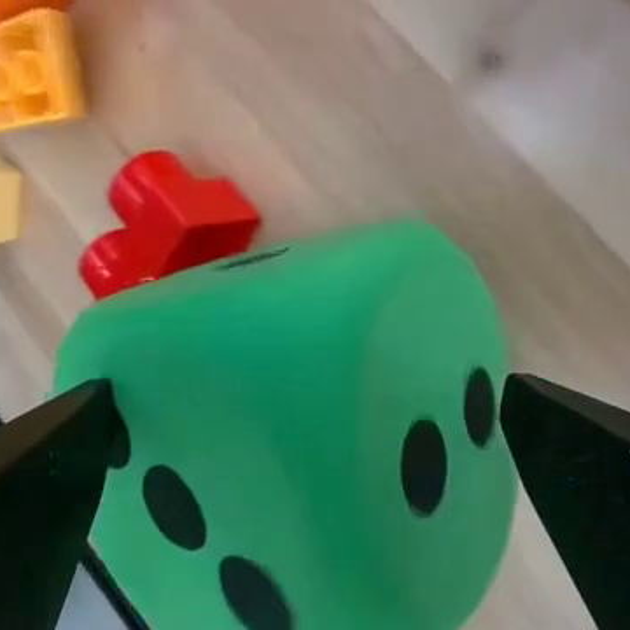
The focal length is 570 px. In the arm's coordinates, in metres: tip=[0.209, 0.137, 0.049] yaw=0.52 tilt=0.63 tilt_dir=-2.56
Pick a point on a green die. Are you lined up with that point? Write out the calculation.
Green die: at (298, 412)
Where the gripper would land if it went straight down: (322, 409)
Gap right in the image ≈ 0.006 m, ignoring height (the point only appears left of the landing spot because of the viewpoint)
Gap up in the image ≈ 0.011 m
Image right, in the arm's axes = (cos(yaw), sin(yaw)) = (cos(0.52), sin(0.52)) = (0.868, 0.497)
Image up, in the arm's axes = (-sin(yaw), cos(yaw)) = (-0.497, 0.868)
Move = gap right × image right + gap up × image up = 0.006 × (0.868, 0.497) + 0.011 × (-0.497, 0.868) = (0.000, 0.013) m
New position = tip + move = (0.209, 0.137) + (0.000, 0.013) = (0.209, 0.150) m
Distance to move = √(0.000² + 0.013²) = 0.013 m
Lined up (within 0.02 m)? 0.013 < 0.02, so yes
